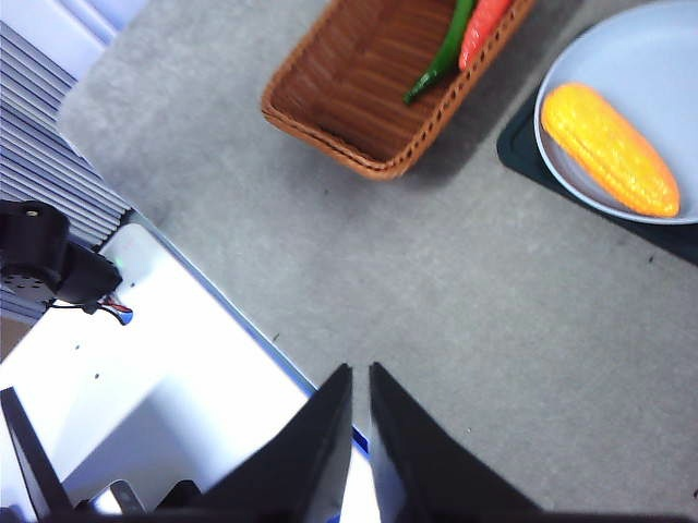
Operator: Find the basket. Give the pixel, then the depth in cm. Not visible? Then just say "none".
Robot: (349, 98), 54 cm
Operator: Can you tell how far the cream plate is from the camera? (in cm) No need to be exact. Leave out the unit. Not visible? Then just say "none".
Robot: none
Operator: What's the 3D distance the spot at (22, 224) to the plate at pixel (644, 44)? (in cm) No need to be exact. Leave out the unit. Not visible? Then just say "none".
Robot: 58
